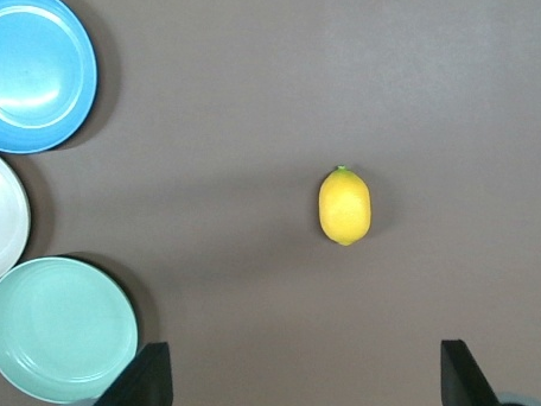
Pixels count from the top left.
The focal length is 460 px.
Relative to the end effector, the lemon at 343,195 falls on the right.
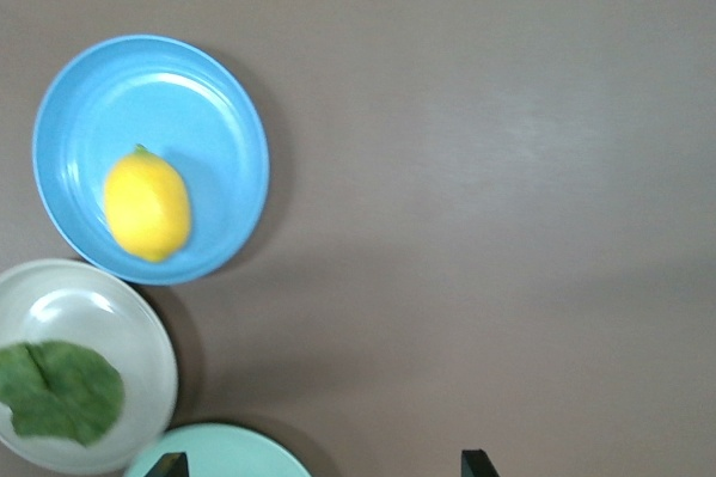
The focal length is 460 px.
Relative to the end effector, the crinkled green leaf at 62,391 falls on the left.
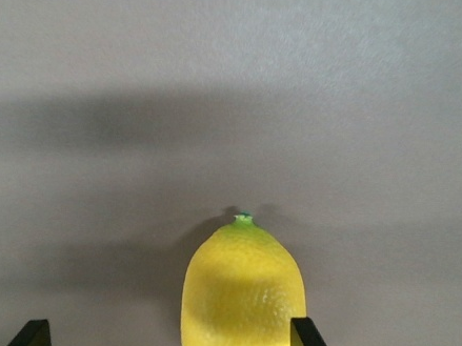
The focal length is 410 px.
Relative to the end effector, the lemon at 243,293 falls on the right.
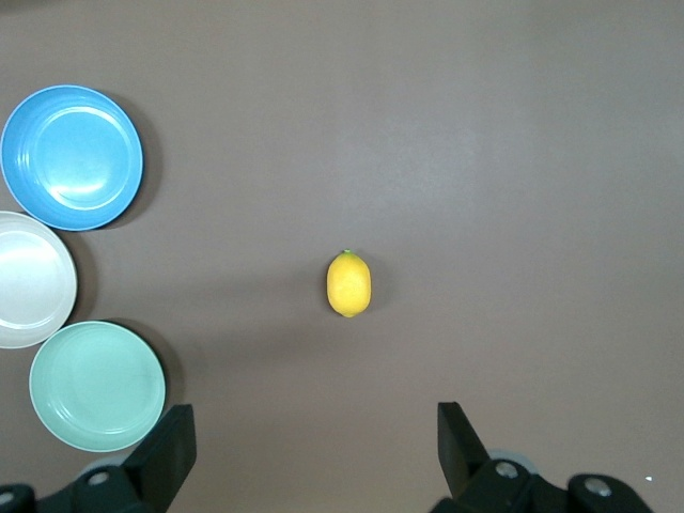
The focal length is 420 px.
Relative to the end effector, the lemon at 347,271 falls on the right.
